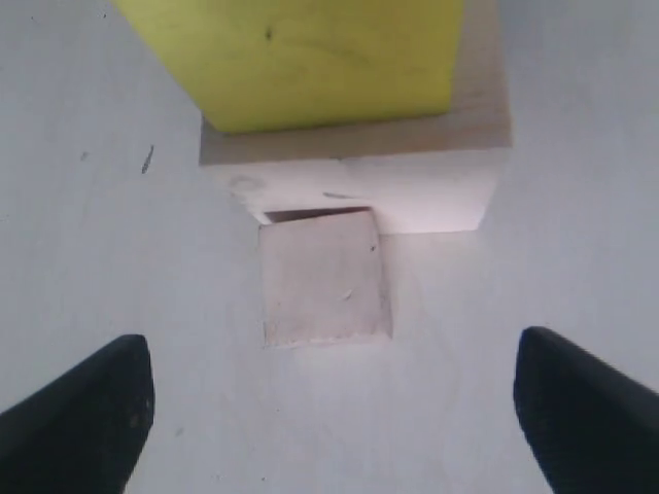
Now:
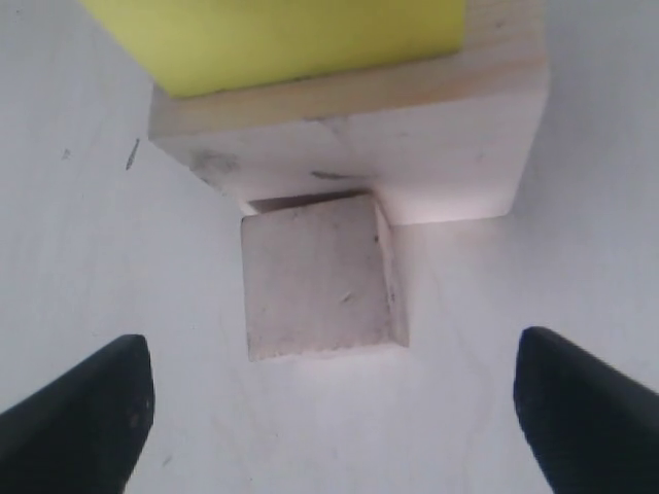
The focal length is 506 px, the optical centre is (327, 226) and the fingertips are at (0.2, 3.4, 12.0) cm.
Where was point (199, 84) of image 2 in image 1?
[244, 125]
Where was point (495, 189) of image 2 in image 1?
[468, 210]
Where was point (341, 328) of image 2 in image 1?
[343, 321]
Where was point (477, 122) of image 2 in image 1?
[458, 165]
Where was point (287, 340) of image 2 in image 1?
[298, 329]
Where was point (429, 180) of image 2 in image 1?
[417, 202]
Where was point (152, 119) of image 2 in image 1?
[202, 149]
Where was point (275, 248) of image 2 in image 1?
[288, 253]
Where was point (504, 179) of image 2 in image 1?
[476, 203]
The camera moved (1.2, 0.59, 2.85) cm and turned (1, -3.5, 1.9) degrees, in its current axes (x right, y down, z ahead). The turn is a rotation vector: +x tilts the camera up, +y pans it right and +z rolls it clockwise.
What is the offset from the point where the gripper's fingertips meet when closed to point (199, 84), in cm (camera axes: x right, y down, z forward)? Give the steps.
Same point in image 1: (244, 125)
Lens distortion: small
Without the rotation = (244, 125) rotated by (-1, 3.5, -1.9) degrees = (273, 137)
Disparity in x = 273 - 199 = 74 px
Pixels from centre = 273 - 327 = -54 px
Depth = (focal length * move right - pixels from centre * move ahead) / disparity = (506 * 1.2 - (-54) * 2.85) / 74 = (607.2 - (-153.9)) / 74 = 761.1 / 74 = 10.3 cm
Right of the camera = (x - centre x) * depth / focal length = (199 - 327) * 10.3 / 506 = -2.6 cm
Down from the camera = (y - centre y) * depth / focal length = (84 - 226) * 10.3 / 506 = -2.9 cm
From the fingertips = (right, down, depth) - fingertips = (-2.6, -2.9, 10.3) - (0.2, 3.4, 12.0) = (-2.8, -6.3, -1.7) cm
Is that point where the fingertips would close? no
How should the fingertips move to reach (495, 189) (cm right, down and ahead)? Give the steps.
Same point in image 1: (468, 210)
Lens distortion: small
Without the rotation = (468, 210) rotated by (-1, 3.5, -1.9) degrees = (501, 213)
Disparity in y = 213 - 189 = 24 px
Pixels from centre = 213 - 226 = -13 px
Depth = (focal length * move down - pixels from centre * move ahead) / disparity = (506 * 0.59 - (-13) * 2.85) / 24 = (298.54 - (-37.05)) / 24 = 335.59 / 24 = 14.0 cm
Right of the camera = (x - centre x) * depth / focal length = (495 - 327) * 14.0 / 506 = 4.6 cm
Down from the camera = (y - centre y) * depth / focal length = (189 - 226) * 14.0 / 506 = -1.0 cm
From the fingertips = (right, down, depth) - fingertips = (4.6, -1.0, 14.0) - (0.2, 3.4, 12.0) = (4.4, -4.4, 2.0) cm
Is that point where the fingertips would close? no
